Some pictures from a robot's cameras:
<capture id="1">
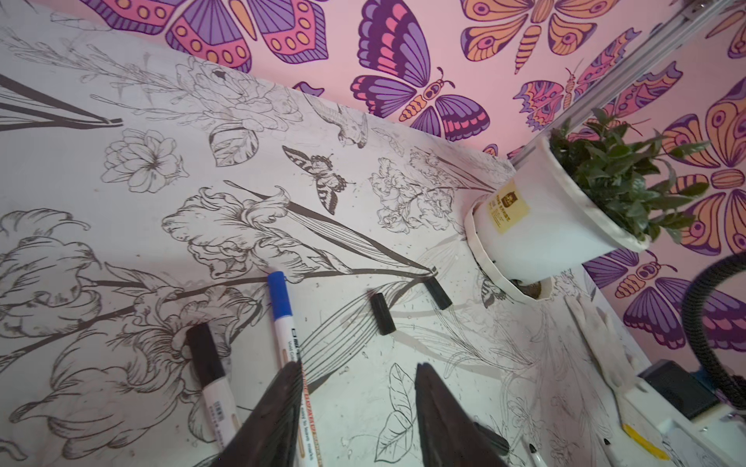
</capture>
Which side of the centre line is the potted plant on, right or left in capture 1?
Right.
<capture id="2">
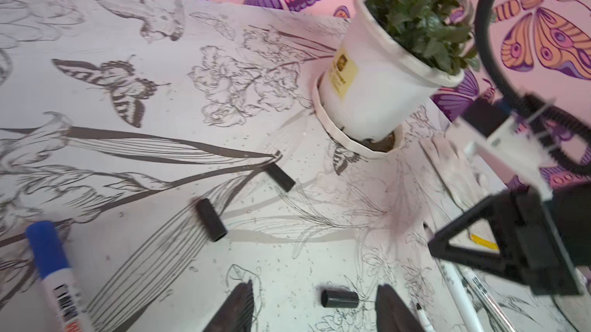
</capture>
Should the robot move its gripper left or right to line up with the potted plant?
Right.
